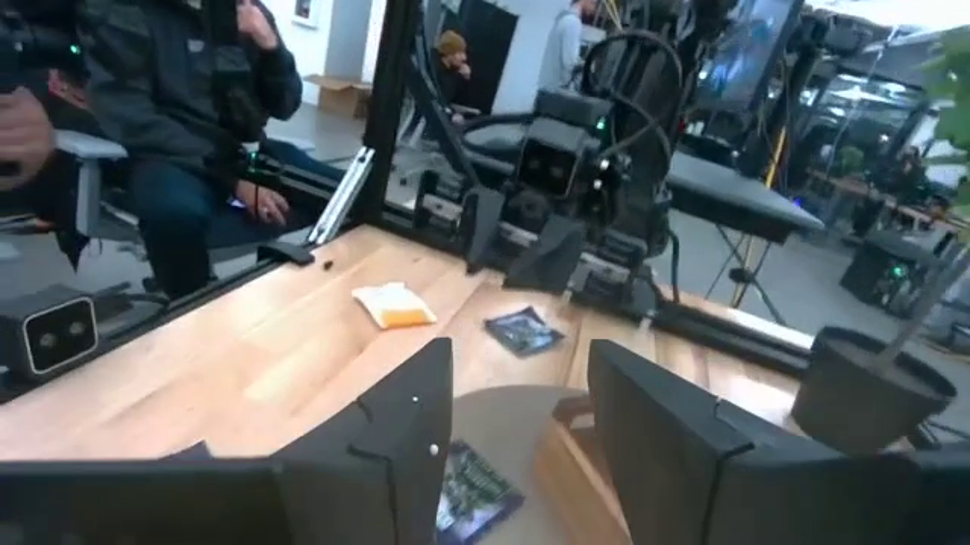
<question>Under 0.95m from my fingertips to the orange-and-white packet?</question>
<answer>yep</answer>
